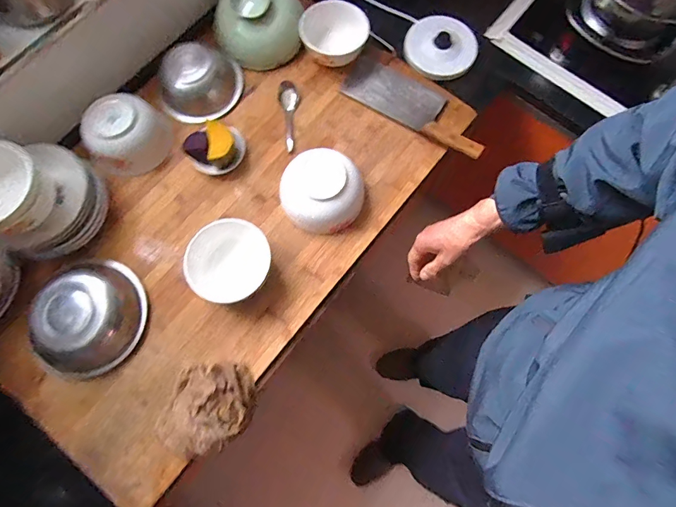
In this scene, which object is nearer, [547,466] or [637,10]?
[547,466]

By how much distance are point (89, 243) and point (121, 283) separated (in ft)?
0.322

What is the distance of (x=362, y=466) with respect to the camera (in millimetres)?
1312

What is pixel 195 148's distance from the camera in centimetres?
67.3

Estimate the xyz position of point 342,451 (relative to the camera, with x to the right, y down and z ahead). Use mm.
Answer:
(14, 691, 1363)

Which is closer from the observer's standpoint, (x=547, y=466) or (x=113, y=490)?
(x=547, y=466)

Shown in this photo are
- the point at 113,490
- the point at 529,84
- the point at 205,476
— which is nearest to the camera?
the point at 113,490

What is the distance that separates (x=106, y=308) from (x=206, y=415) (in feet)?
0.749

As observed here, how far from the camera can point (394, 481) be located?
4.246ft

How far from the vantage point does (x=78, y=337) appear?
0.587 metres

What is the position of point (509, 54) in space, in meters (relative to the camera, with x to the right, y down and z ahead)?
(0.360, -0.418, 0.819)

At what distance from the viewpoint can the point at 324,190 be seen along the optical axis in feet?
2.068

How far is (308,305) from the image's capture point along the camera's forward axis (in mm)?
651

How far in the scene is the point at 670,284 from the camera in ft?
0.721

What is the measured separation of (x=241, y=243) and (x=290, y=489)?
3.646 feet

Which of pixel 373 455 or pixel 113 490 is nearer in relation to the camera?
pixel 113 490

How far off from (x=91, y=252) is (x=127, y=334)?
0.525 ft

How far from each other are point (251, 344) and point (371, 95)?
1.680 ft

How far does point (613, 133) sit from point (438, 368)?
0.748 m

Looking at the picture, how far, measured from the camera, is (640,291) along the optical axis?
238mm

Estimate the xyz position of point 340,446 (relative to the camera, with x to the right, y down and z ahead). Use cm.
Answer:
(0.8, 67.5, 136.7)

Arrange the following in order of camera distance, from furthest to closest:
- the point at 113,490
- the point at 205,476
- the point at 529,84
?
the point at 205,476
the point at 529,84
the point at 113,490

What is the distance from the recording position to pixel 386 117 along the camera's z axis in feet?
2.440
